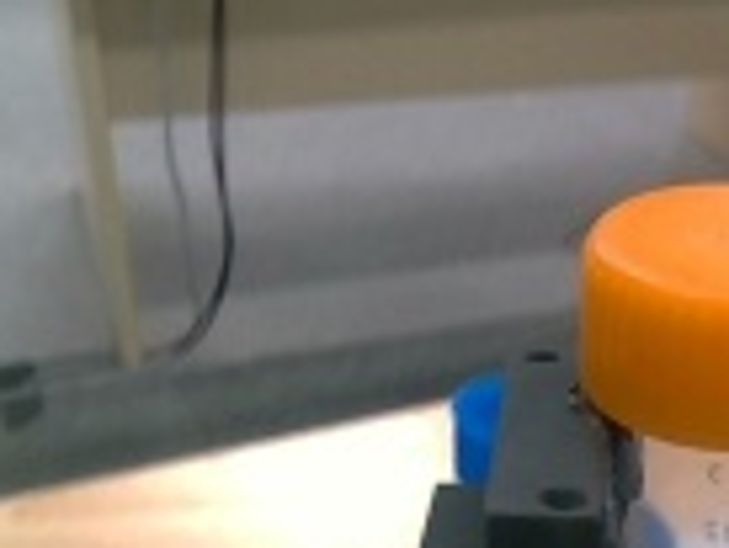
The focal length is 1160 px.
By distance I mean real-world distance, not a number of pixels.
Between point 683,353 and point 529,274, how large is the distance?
176.7cm

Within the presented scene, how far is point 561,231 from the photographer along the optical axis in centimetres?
194.7

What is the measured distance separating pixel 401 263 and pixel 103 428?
0.563 m

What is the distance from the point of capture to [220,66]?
56.72 inches

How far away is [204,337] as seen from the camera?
5.539 feet

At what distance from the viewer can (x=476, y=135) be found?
2.297 meters

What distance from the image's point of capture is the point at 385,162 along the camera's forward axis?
86.55 inches

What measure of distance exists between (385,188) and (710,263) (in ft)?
6.617

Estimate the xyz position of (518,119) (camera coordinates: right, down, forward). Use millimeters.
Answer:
(317, -309, 2362)

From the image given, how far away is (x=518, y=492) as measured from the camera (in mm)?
80

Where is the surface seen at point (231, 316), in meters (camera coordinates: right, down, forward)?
(-0.184, 0.065, 1.743)

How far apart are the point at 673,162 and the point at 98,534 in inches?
78.70

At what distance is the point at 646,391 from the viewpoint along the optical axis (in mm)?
84

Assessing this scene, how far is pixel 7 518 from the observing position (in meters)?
0.340

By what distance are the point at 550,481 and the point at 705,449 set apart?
1.2cm

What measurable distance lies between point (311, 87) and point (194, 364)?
0.413 m

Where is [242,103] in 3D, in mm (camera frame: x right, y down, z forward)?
(-139, -202, 1483)

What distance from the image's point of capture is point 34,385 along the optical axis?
5.205 ft
